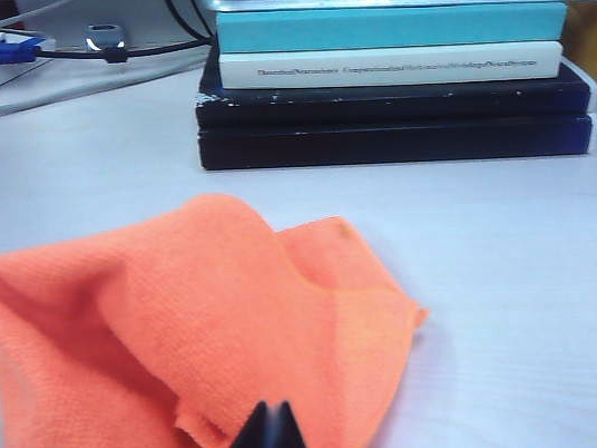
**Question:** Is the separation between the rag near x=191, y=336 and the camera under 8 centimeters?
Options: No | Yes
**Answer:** No

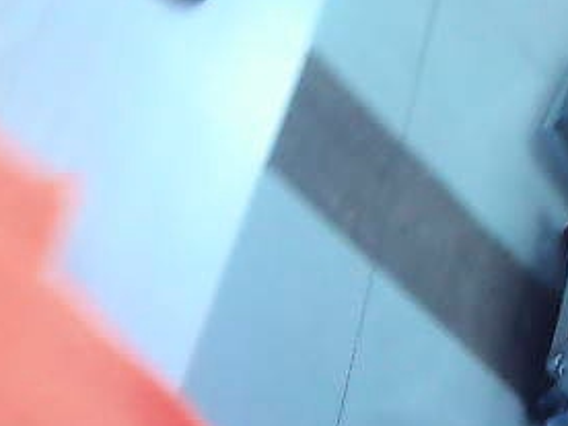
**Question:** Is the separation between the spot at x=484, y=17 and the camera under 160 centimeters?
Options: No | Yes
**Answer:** No

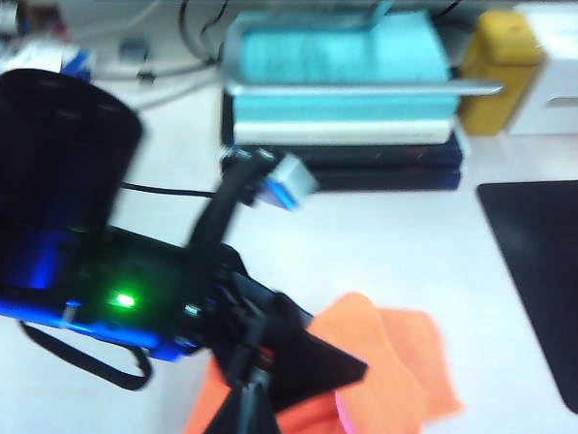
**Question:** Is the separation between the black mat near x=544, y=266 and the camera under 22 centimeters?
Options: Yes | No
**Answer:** No

